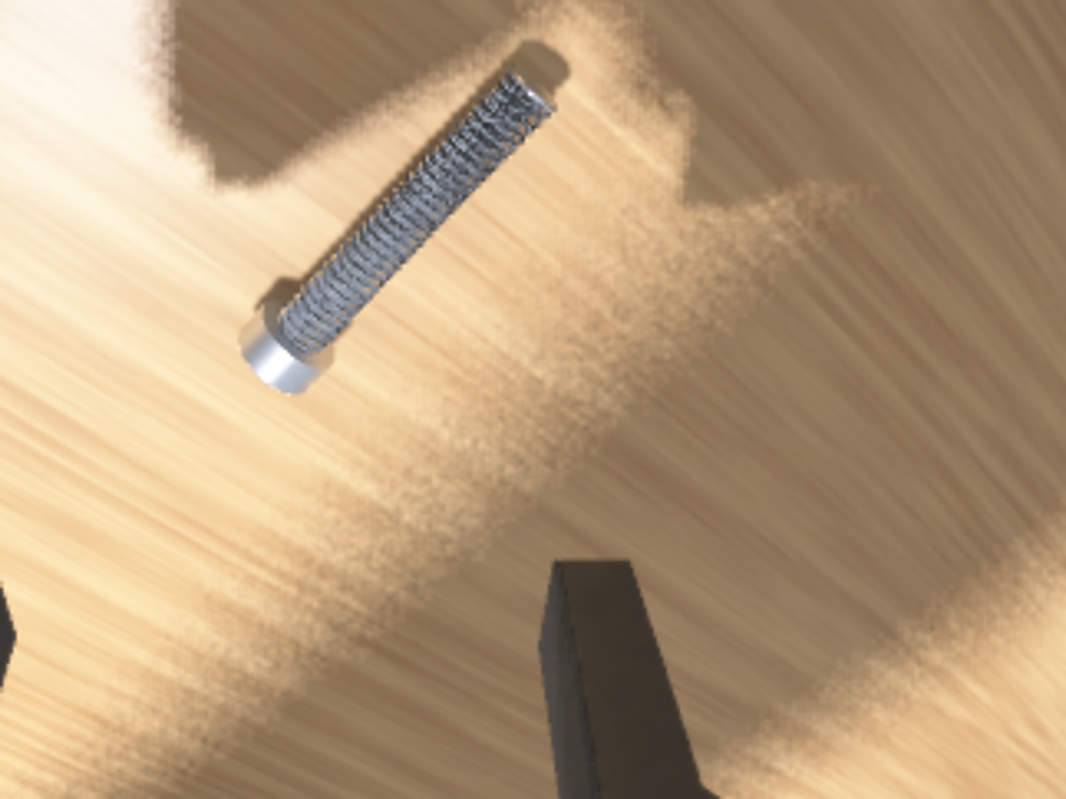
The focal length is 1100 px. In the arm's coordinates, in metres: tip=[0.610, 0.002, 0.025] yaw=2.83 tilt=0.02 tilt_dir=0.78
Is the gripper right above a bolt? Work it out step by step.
Bolt: pixel (391, 236)
Where the gripper would land: (311, 243)
Error right in the image ≈ 0.012 m
Error up in the image ≈ 0.008 m
Image right, in the arm's axes = (cos(yaw), sin(yaw)) = (cos(2.83), sin(2.83)) = (-0.952, 0.307)
Image up, in the arm's axes = (-sin(yaw), cos(yaw)) = (-0.307, -0.952)
Move = error right * image right + error up * image up = 0.012 * (-0.952, 0.307) + 0.008 * (-0.307, -0.952) = (-0.014, -0.004) m
Target = tip + move = (0.610, 0.002) + (-0.014, -0.004) = (0.596, -0.002) m
Length of the move = sqrt((-0.014)^2 + (-0.004)^2) = 0.015 m
Lined up (within 0.02 m)? 0.015 < 0.02, so yes
